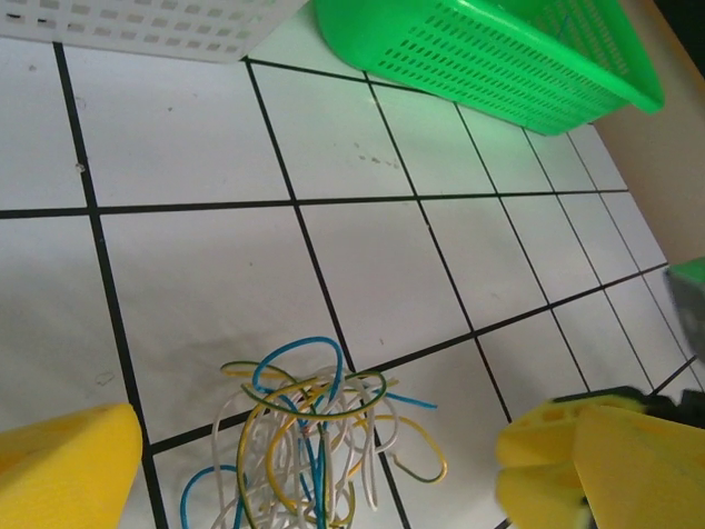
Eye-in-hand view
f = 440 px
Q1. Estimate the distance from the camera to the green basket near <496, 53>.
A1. I'd estimate 31.2 cm.

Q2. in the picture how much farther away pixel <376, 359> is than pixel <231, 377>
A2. It's 4.6 cm deeper.

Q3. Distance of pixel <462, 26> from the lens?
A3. That's 28.1 cm.

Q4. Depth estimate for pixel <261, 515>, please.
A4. Around 16.2 cm.

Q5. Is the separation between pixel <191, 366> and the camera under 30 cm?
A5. yep

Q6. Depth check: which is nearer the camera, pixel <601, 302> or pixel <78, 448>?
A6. Pixel <78, 448>, by the look of it.

